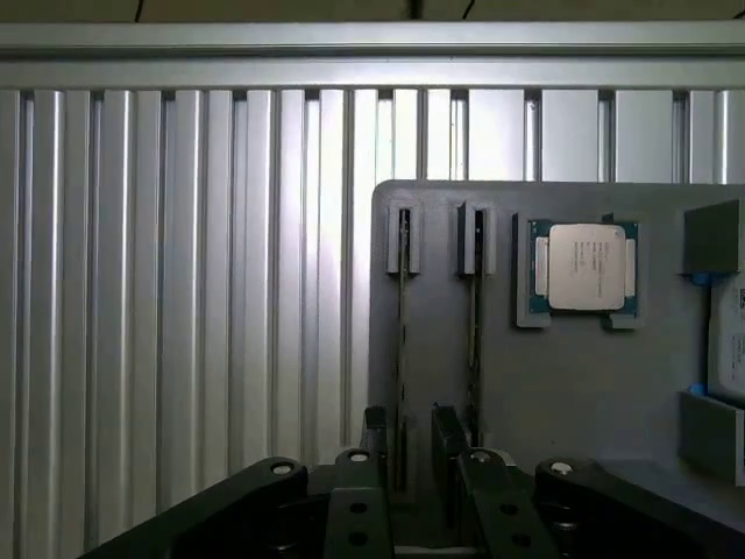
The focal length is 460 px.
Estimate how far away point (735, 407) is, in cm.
21.1
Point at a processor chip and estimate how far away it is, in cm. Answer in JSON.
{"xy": [586, 250], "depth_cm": 22.4}
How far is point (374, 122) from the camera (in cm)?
24.6
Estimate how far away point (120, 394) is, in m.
0.249
